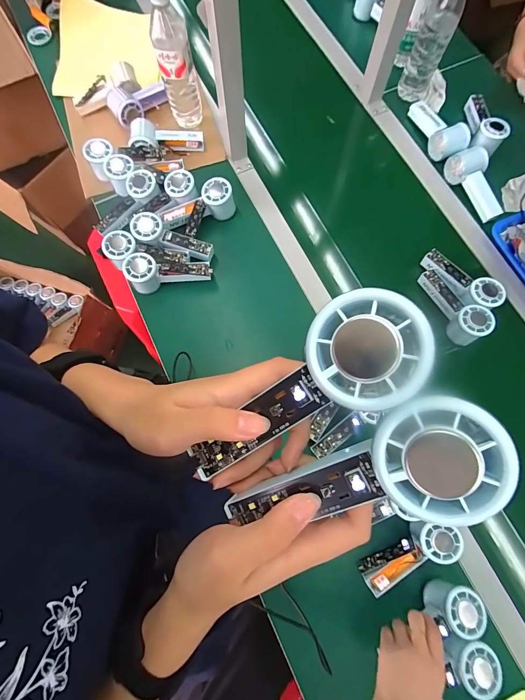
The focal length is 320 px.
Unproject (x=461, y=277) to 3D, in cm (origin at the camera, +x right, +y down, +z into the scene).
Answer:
(36.5, -13.4, 59.4)

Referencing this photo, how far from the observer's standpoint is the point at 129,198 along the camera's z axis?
61.8 cm

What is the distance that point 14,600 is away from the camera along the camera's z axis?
0.171m

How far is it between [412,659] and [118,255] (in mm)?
715

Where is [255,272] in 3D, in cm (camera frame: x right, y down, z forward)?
(-1.5, -15.6, 65.0)

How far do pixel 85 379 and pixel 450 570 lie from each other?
568mm

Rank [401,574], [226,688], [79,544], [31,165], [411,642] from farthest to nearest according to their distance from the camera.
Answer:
[31,165] > [226,688] > [401,574] > [411,642] > [79,544]

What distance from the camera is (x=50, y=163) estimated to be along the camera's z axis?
3.475ft

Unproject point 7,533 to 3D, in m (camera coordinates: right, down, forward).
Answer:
(-0.140, 0.101, 0.177)

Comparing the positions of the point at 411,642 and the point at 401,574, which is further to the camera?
the point at 401,574

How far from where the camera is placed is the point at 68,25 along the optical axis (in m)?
0.753

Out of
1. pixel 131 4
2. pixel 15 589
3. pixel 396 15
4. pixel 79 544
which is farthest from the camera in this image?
pixel 131 4

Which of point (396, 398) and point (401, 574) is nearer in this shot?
point (396, 398)

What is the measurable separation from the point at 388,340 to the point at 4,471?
0.220 m

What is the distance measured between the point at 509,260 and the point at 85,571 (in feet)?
2.563

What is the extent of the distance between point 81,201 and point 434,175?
1.123 m

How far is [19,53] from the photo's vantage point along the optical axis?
0.784 metres

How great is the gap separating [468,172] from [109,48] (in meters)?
0.887

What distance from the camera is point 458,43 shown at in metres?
0.785

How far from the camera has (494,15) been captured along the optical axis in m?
1.429

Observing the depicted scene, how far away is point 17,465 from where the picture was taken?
19.0 centimetres

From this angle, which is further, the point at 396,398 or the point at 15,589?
the point at 15,589

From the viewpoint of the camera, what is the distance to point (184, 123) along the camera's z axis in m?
0.705
